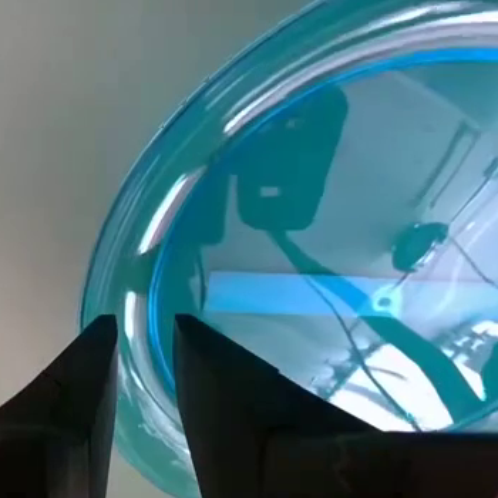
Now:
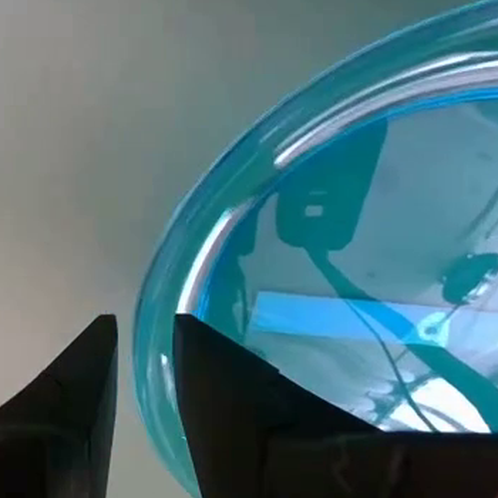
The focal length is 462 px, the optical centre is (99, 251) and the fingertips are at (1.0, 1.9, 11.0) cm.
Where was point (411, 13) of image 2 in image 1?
out of view
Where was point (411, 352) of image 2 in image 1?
[365, 322]
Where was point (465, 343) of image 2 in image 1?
[412, 310]
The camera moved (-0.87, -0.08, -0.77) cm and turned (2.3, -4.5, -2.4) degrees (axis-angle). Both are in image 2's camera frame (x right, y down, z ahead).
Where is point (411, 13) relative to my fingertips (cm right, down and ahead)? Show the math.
In image 1: out of view, so can't triangulate
Depth ~ 9.3 cm
Right of the camera ~ 6.4 cm
Down from the camera ~ -4.8 cm
Offset = (right, down, depth) - fingertips = (6.4, -4.8, 9.3) - (1.0, 1.9, 11.0) = (5.4, -6.7, -1.7) cm
Between the fingers? no
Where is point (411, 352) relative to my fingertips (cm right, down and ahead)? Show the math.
In image 1: (365, 322)
Lens distortion: too large to triangulate
Depth ~ 12.7 cm
Right of the camera = (x - centre x) * depth / focal length = (411 - 99) * 12.7 / 462 = 8.6 cm
Down from the camera = (y - centre y) * depth / focal length = (352 - 251) * 12.7 / 462 = 2.8 cm
Offset = (right, down, depth) - fingertips = (8.6, 2.8, 12.7) - (1.0, 1.9, 11.0) = (7.6, 0.9, 1.7) cm
Between the fingers? no
